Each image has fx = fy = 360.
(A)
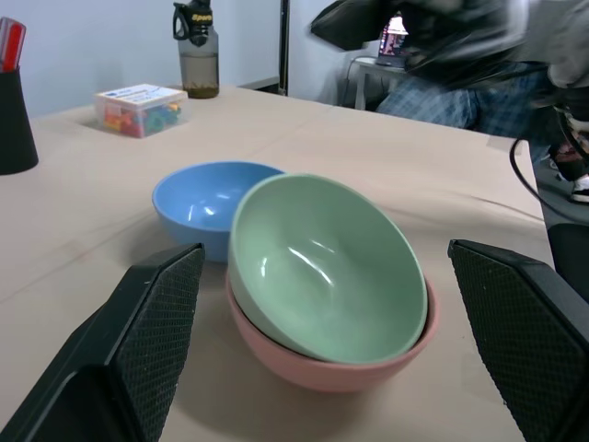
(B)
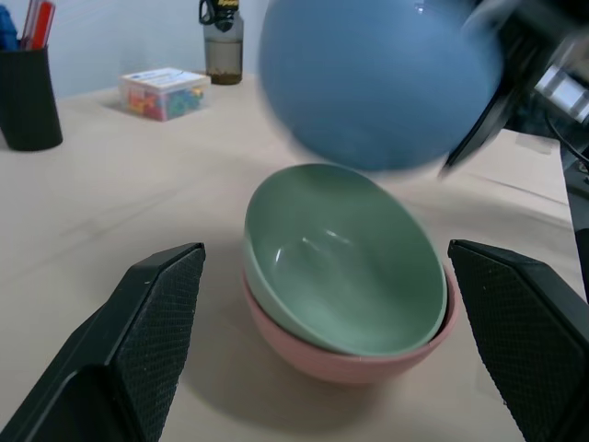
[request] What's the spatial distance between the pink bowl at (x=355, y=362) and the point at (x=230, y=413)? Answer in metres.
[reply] 0.091 meters
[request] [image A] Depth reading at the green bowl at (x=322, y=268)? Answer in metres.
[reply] 0.274 meters
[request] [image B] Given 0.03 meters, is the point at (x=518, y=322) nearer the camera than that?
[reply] No
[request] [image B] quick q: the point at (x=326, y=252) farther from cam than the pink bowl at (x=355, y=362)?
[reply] Yes
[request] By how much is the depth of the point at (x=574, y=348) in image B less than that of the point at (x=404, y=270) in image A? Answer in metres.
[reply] 0.182 meters
